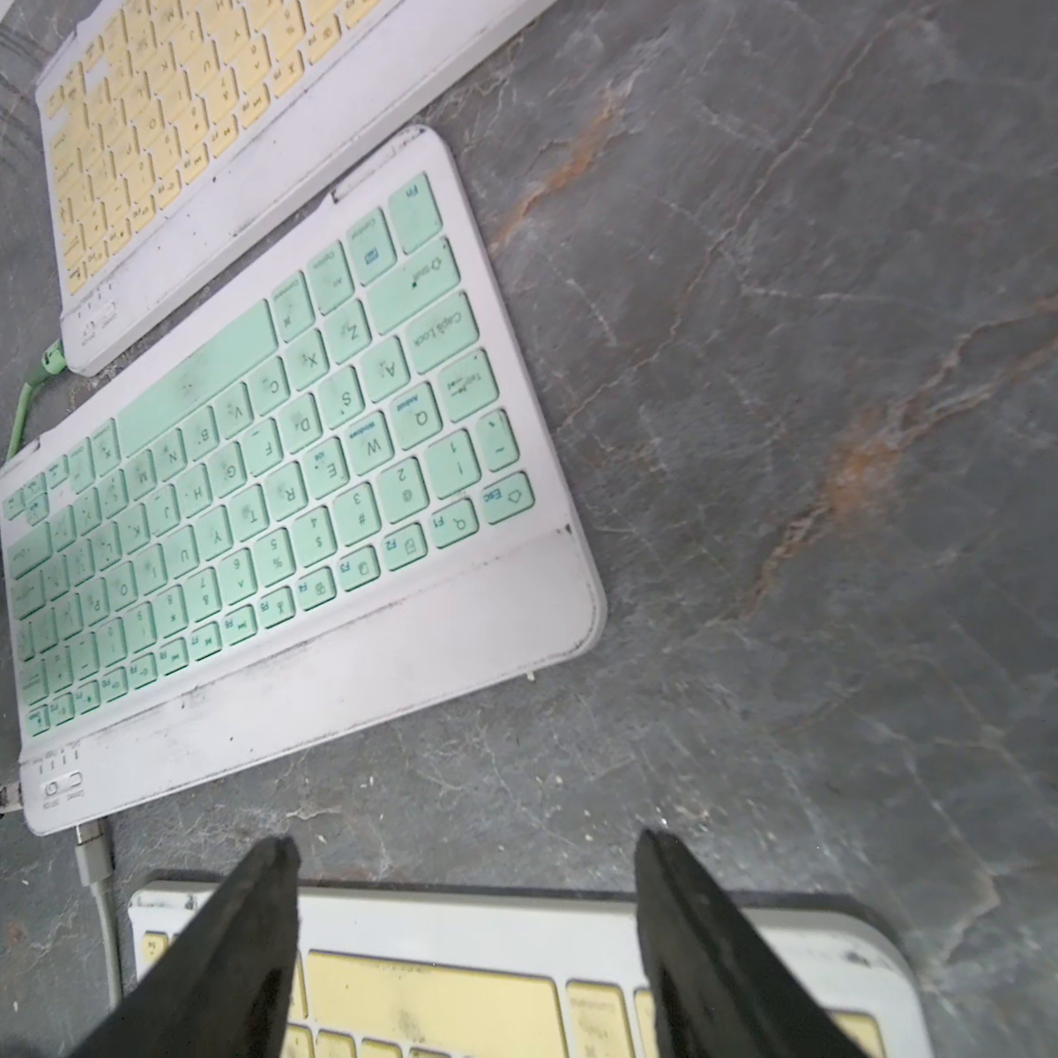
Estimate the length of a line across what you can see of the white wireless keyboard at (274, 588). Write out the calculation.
Physical size ~ 15.3 cm
Edge pixels: (182, 321), (326, 739)
Size in the image = sqrt((326 - 182)**2 + (739 - 321)**2) = 442 px
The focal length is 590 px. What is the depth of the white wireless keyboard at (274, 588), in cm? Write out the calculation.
Depth = focal length * physical size / size in the image = 590 * 15.3 / 442 = 20.4 cm
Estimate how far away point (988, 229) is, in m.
0.111
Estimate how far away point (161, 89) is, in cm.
23.8
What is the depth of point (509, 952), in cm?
14.8
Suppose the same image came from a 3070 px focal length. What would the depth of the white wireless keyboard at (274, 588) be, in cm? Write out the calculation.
Depth = focal length * physical size / size in the image = 3070 * 15.3 / 442 = 106.3 cm
